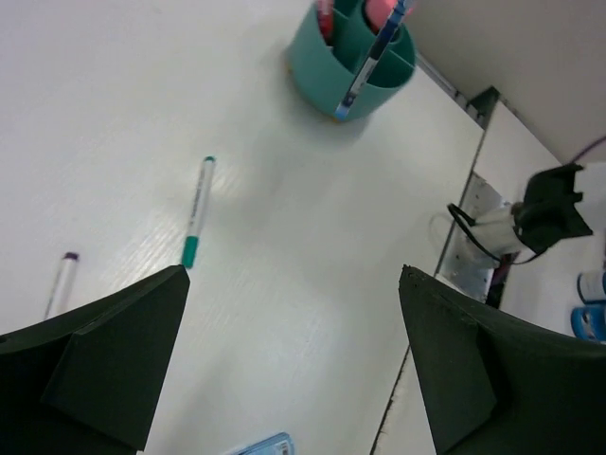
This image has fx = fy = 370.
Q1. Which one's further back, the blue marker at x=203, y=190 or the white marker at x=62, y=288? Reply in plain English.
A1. The blue marker is the farther one.

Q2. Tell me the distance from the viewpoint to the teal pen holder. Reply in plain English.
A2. The depth is 429mm.

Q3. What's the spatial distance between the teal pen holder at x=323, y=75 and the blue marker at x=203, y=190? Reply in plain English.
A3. roughly 192mm

